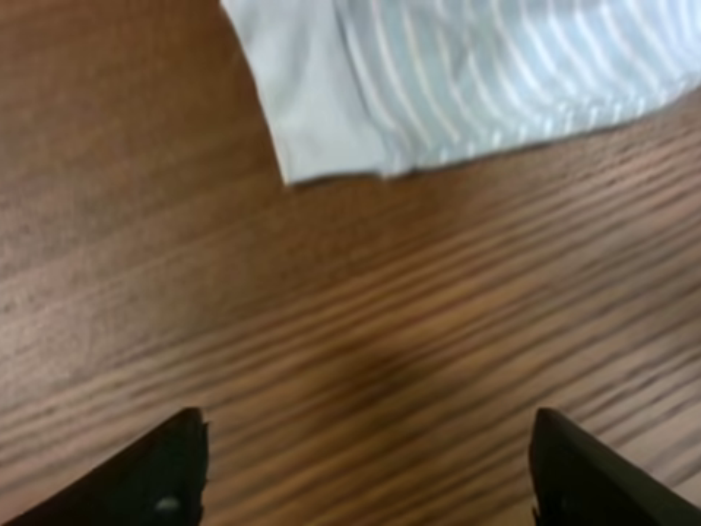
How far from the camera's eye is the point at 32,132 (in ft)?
0.51

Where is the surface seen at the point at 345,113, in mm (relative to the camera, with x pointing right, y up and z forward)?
(-2, 52, 167)

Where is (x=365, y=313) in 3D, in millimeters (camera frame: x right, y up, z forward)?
(5, -17, 162)

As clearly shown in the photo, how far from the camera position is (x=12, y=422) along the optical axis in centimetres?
14.9

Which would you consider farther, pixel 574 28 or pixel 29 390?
pixel 574 28

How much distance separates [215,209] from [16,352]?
75mm

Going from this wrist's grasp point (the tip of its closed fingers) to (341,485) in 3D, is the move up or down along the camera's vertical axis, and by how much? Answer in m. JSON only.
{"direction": "down", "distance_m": 0.040}

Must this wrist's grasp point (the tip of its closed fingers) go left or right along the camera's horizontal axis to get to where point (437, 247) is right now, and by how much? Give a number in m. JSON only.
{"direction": "right", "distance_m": 0.027}

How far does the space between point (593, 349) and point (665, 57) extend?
0.12 m

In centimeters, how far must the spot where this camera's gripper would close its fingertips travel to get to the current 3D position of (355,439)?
6.9

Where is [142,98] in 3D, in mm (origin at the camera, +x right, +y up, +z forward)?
(-69, 55, 161)

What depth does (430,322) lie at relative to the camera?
0.539 ft

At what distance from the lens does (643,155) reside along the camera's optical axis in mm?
178

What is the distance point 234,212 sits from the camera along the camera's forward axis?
0.527 feet

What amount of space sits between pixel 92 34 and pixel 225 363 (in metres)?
0.12

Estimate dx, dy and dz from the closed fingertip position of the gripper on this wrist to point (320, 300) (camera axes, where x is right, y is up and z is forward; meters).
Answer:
(-0.014, 0.021, 0.066)

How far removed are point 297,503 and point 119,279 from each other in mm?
93

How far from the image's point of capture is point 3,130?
0.15 m

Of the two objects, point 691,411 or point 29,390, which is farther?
point 691,411

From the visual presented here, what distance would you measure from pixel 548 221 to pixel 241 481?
0.14 metres

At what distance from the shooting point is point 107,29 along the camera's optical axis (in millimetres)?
161

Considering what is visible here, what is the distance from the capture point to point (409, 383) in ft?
0.53

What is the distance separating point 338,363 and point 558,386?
0.08 metres

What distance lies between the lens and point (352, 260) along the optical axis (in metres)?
0.16
